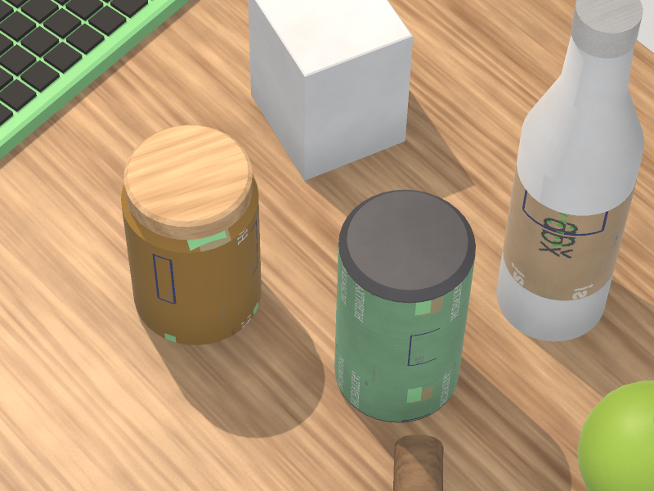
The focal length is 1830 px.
depth to the jar at (192, 234) (cm):
90
range to the bottle at (574, 181) (cm):
88
distance camera to the point at (405, 146) (cm):
107
depth at the box at (330, 78) (cm):
99
the can at (402, 304) camera depth (cm):
86
Euclidean distance the bottle at (574, 181) to the point at (452, 86) (cm):
23
deeper object, the point at (426, 326) vs the point at (171, 101):
point at (171, 101)
the point at (452, 86) depth value (cm):
109
